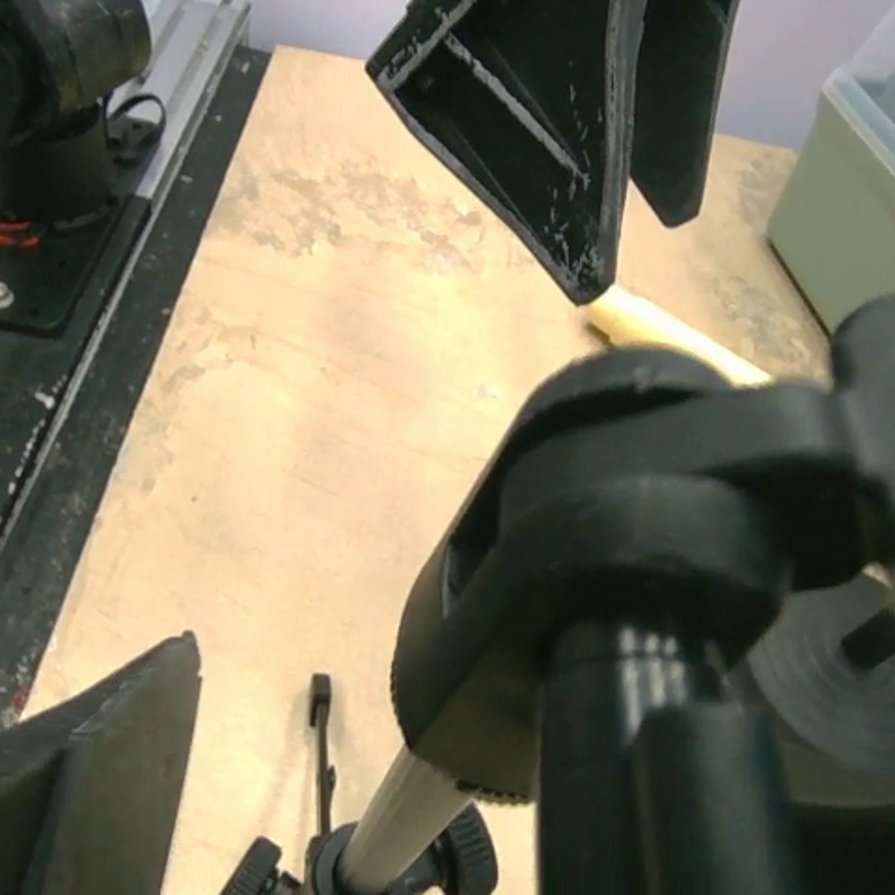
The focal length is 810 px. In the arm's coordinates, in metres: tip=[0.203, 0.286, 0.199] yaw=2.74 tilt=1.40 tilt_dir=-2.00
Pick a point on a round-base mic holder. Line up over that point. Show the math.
Round-base mic holder: at (860, 688)
Going straight down, the gripper lands at: (292, 876)
Offset right in the picture ≈ 0.244 m
Offset up in the picture ≈ 0.073 m
Picture right, in the arm's axes = (cos(yaw), sin(yaw)) = (cos(2.74), sin(2.74)) = (-0.920, 0.391)
Picture up, in the arm's axes = (-sin(yaw), cos(yaw)) = (-0.391, -0.920)
Move = offset right · picture right + offset up · picture up = 0.244 · (-0.920, 0.391) + 0.073 · (-0.391, -0.920) = (-0.253, 0.028) m
Target = tip + move = (0.203, 0.286) + (-0.253, 0.028) = (-0.050, 0.314) m
Length of the move = √((-0.253)² + 0.028²) = 0.255 m
Lined up before moving (within 0.02 m)? 0.255 ≥ 0.02, so no
